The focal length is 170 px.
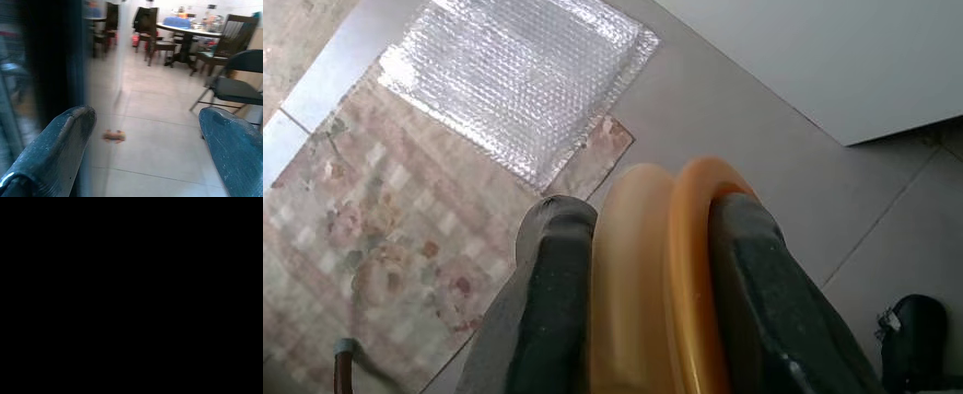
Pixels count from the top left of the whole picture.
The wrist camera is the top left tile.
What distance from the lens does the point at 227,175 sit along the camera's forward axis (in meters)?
0.071

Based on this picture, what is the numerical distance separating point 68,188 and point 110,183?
3.069 feet

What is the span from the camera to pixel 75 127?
0.237 ft

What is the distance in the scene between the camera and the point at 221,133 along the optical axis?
0.077 metres

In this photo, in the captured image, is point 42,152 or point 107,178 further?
point 107,178

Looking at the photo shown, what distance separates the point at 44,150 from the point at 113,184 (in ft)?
3.121

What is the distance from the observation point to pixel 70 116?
0.246 ft

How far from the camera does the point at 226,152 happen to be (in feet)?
0.237

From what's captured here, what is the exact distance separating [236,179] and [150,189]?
0.950 m

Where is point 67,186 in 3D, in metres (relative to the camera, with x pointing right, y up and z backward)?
(-0.025, -0.036, -0.065)

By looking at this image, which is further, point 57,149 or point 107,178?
point 107,178

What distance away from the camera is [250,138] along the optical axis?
0.209 feet

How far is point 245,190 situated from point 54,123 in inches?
3.21

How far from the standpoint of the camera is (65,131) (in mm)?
66

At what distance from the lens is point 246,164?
63 millimetres

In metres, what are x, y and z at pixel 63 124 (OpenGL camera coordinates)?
(-0.028, -0.012, -0.068)

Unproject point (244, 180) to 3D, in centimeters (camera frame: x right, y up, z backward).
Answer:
(4.4, -3.2, -6.3)

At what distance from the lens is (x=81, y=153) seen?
0.264 ft

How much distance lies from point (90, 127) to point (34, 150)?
0.038 meters
